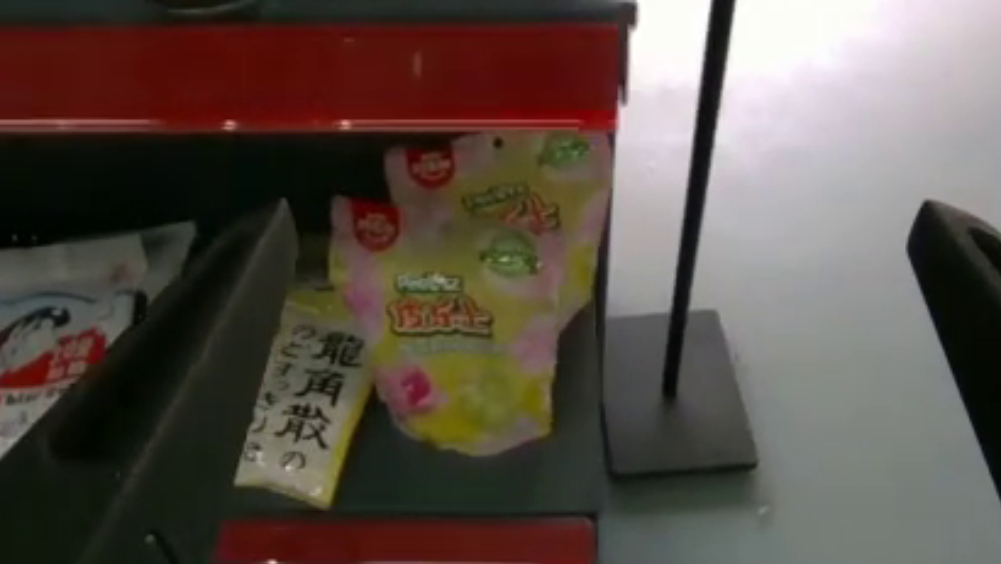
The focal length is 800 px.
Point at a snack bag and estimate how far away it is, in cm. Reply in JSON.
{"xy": [450, 284], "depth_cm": 56.1}
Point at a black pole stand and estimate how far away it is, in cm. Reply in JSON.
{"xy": [677, 428], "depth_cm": 120.7}
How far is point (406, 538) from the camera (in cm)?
61.5
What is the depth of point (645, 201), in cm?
158.4
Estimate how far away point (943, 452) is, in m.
1.229
